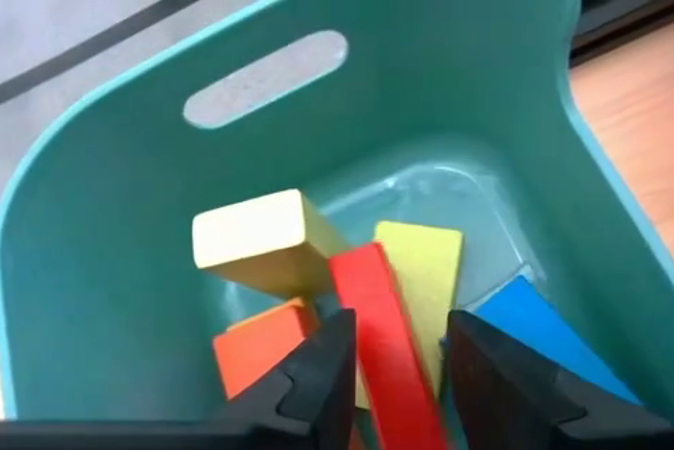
If this photo were cut into a left photo and a right photo, which one, left or right, would the bin located at <73, 253> mostly be missing from? Return JSON.
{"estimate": "right"}

If you read the photo like a line of English text, does the bin located at <73, 253> come after or before the middle? Return JSON.
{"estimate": "before"}

